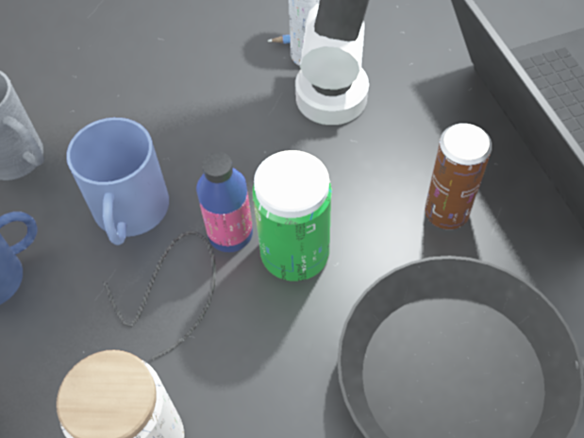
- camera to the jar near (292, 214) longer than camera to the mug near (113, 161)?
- No.
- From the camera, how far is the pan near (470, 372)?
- It's about 736 mm away.
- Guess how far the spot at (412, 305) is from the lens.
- Looks like 779 mm.
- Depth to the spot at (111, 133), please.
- The camera is 820 mm from the spot at (111, 133).
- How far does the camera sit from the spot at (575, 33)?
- Around 983 mm.
